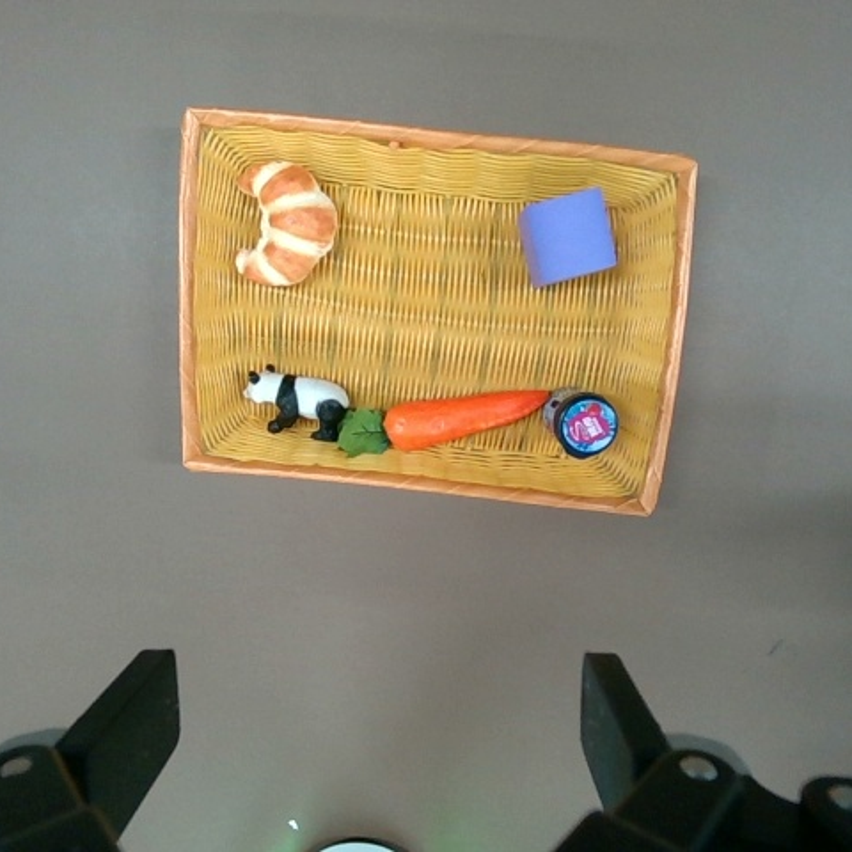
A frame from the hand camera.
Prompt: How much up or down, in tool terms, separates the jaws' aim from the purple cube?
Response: 18.4cm up

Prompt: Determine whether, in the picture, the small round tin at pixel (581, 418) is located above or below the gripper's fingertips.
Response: above

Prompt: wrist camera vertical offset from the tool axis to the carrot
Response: 3.5cm up

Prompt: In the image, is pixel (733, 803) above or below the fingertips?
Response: below

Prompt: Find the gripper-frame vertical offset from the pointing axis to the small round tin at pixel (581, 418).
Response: 4.2cm up

